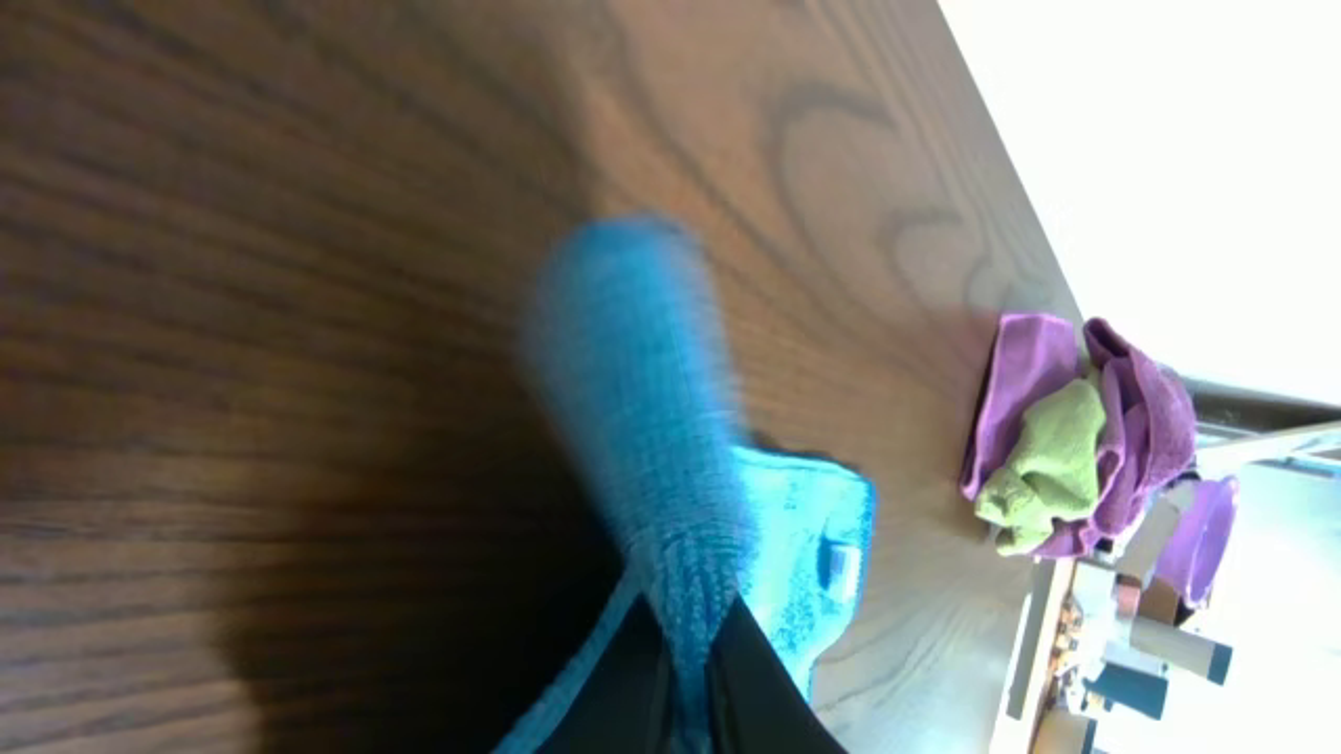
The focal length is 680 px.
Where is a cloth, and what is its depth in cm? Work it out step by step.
Location: (1040, 489)
Opposite edges: (977, 510), (1099, 437)
Size in pixels = sqrt((1099 - 977)**2 + (510 - 437)**2) = 142 px
True size ~ 9.0 cm
Distance = focal length * true size / size in pixels = 680 * 9.0 / 142 = 43.1 cm
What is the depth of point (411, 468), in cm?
13.1
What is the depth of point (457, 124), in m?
0.126
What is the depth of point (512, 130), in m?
0.135
